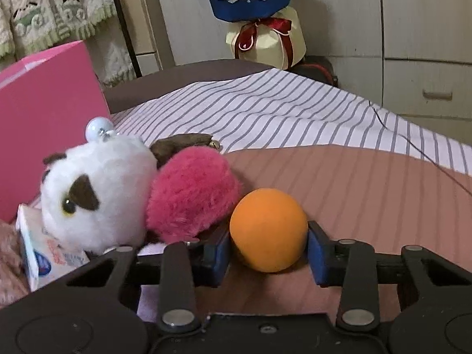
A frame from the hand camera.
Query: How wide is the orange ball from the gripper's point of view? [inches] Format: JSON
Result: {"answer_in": 1.3}
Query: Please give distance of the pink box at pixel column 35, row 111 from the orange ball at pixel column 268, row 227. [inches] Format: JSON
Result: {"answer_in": 9.8}
